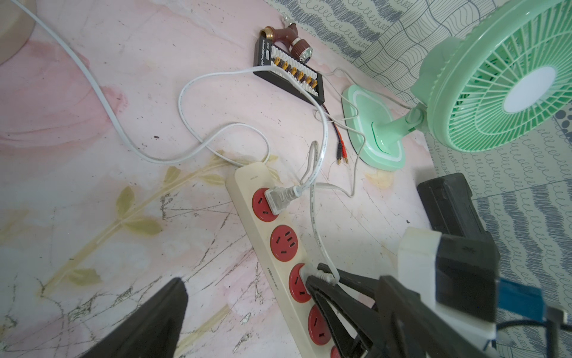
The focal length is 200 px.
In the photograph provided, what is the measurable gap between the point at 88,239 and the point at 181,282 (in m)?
0.13

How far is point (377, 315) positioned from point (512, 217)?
2.236ft

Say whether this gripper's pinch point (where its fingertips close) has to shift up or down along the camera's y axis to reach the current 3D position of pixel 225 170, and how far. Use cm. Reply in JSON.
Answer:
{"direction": "up", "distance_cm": 5.5}

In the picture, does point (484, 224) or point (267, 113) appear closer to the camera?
point (267, 113)

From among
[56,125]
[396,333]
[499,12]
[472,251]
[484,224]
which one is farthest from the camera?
[484,224]

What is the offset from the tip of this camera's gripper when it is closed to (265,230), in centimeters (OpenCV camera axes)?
(-1.8, 0.7, 12.5)

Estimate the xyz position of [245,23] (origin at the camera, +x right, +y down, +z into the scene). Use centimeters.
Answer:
(-6.6, -25.1, 35.7)

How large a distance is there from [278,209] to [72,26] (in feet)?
0.90

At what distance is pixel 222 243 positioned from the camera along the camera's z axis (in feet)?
0.72

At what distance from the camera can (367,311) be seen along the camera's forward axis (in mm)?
163

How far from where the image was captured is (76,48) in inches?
7.88

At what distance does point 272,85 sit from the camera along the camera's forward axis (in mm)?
346

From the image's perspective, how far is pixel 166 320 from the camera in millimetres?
80

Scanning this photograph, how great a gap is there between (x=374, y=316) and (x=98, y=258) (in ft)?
0.74

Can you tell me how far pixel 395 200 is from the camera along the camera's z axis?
45.3cm

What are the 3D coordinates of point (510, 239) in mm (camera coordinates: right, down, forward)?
(624, 167, 547)

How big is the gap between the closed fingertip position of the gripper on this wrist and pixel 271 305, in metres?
0.16

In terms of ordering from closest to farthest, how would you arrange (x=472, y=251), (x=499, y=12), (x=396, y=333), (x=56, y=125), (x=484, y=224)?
(x=396, y=333), (x=472, y=251), (x=56, y=125), (x=499, y=12), (x=484, y=224)

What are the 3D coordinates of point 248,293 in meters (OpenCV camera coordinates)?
(-0.036, 0.120, 0.217)

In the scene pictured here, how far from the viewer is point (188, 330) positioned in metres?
0.18

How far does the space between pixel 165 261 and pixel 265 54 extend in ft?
1.02

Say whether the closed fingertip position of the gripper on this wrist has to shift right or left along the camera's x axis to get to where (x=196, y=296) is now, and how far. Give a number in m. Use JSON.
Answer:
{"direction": "left", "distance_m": 0.082}

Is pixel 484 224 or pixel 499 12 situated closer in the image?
pixel 499 12

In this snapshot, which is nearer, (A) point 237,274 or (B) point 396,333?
(B) point 396,333

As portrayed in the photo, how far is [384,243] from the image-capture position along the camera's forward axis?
0.38m

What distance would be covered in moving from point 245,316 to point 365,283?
0.410 feet

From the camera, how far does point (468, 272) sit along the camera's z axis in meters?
0.10
